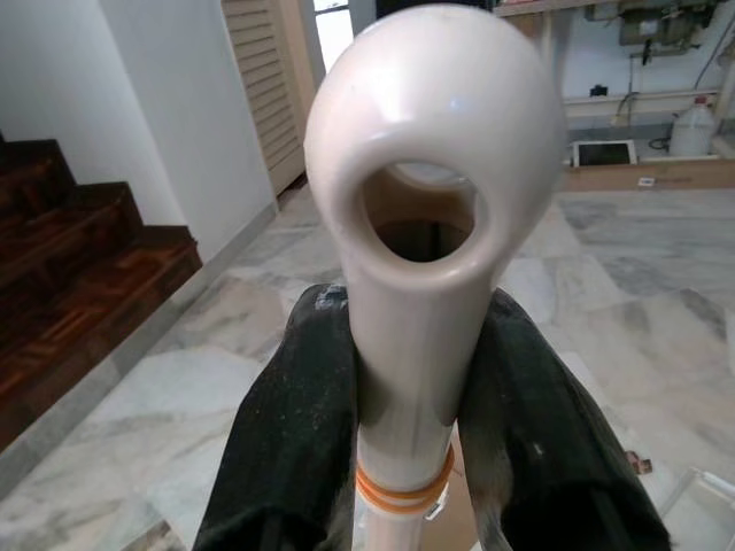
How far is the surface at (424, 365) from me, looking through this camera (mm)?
71 millimeters.
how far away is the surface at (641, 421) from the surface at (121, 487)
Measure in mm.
1088 millimeters.
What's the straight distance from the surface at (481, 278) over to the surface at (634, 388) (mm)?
1120 millimeters.
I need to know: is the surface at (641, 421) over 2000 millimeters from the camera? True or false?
False.
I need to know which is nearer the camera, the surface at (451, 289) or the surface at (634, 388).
The surface at (451, 289).
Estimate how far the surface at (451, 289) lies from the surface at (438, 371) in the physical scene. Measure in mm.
18 millimeters.
